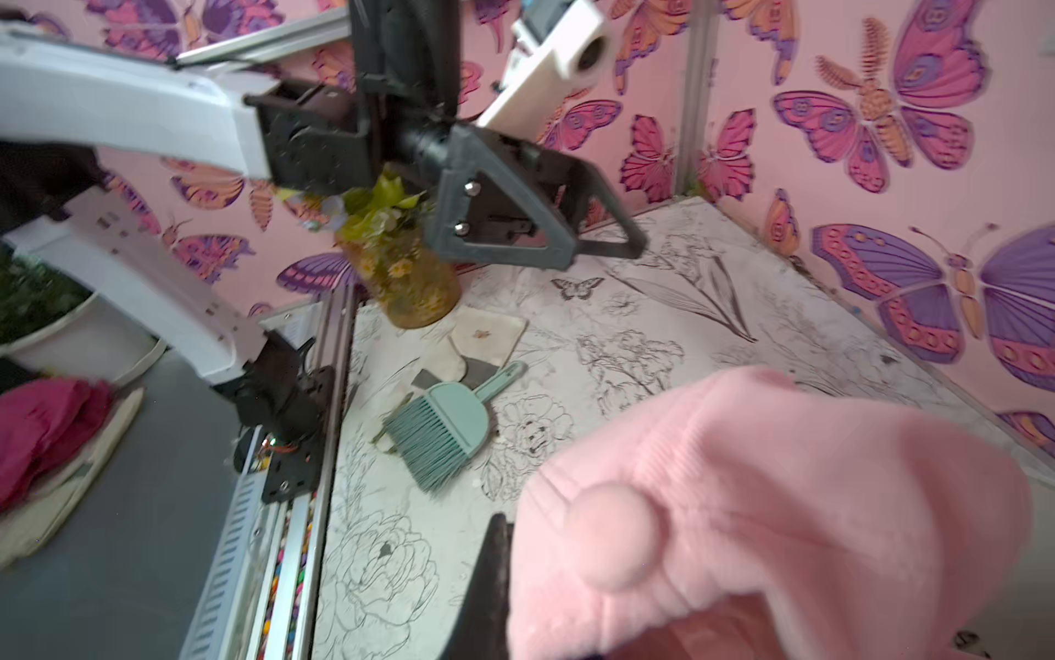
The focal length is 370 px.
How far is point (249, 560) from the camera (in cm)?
42.5
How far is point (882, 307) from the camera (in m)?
0.473
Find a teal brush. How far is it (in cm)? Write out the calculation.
Location: (437, 429)
Opposite edges: (404, 459), (507, 386)
Apparent size = sqrt((507 - 404)^2 + (459 - 386)^2) = 126 px
True size ≈ 15.6 cm
Depth = focal length * true size / apparent size = 370 * 15.6 / 126 = 45.8 cm
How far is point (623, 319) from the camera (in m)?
0.558
